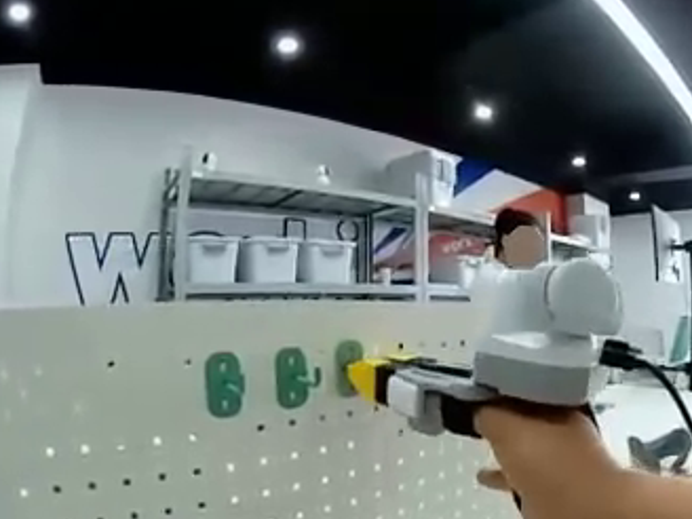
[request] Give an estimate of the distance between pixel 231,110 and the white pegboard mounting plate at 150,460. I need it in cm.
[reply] 292.5cm.
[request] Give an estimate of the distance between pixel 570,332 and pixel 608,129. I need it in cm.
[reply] 440.6cm.
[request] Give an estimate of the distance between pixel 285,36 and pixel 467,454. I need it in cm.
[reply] 246.6cm.
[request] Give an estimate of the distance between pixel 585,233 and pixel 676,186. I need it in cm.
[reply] 165.6cm.
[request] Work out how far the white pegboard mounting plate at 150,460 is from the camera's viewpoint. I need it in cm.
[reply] 25.7cm.
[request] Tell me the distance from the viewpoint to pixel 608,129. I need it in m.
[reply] 3.702m.
